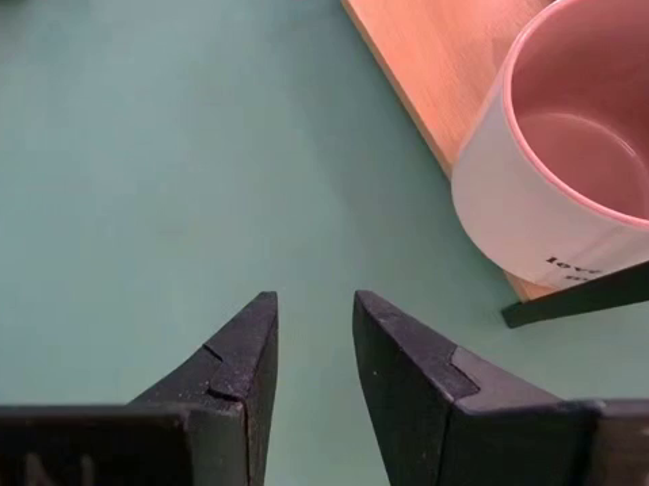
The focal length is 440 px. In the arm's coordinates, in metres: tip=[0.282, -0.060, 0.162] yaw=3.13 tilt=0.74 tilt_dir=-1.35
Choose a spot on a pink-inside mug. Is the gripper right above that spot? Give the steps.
Pink-inside mug: pixel (598, 160)
Going straight down, the gripper lands at: (361, 370)
Offset right in the picture ~ 0.124 m
Offset up in the picture ~ 0.092 m
Picture right, in the arm's axes = (cos(yaw), sin(yaw)) = (cos(3.13), sin(3.13)) = (-1.000, 0.012)
Picture up, in the arm's axes = (-sin(yaw), cos(yaw)) = (-0.012, -1.000)
Move = offset right * picture right + offset up * picture up = 0.124 * (-1.000, 0.012) + 0.092 * (-0.012, -1.000) = (-0.125, -0.091) m
Target = tip + move = (0.282, -0.060) + (-0.125, -0.091) = (0.157, -0.151) m
Distance to move = sqrt((-0.125)**2 + (-0.091)**2) = 0.155 m
Lined up (within 0.02 m)? 0.155 >= 0.02, so no
